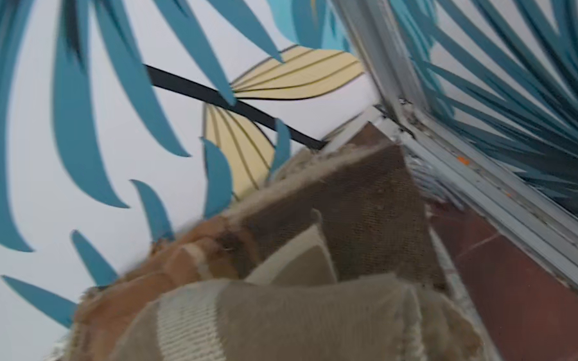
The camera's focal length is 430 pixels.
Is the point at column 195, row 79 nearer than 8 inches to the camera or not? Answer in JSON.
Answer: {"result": false}
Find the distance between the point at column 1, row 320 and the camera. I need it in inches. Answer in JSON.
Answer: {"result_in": 16.4}
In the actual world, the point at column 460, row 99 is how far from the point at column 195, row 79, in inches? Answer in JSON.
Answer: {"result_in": 8.8}
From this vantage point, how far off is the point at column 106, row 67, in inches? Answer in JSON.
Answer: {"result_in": 13.8}
